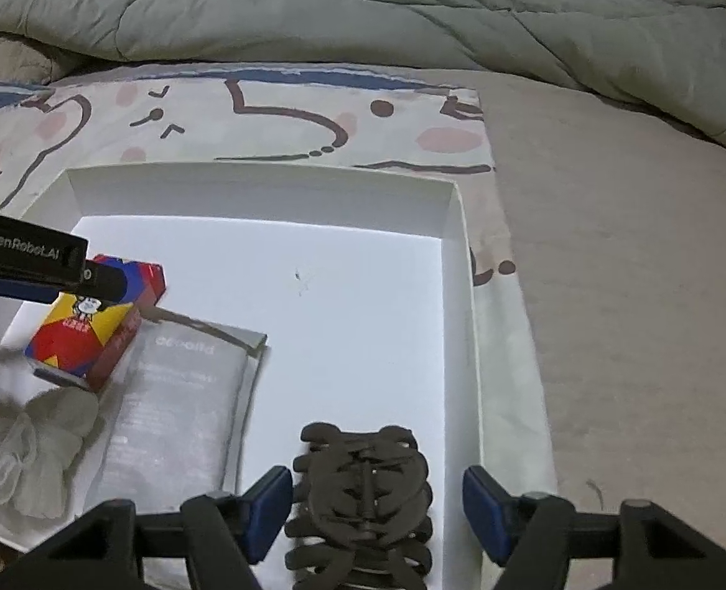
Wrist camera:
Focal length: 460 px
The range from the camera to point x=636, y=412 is 10.2 inches.
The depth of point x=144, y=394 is 8.2 inches.
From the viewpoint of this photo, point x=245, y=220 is 13.4 inches away.
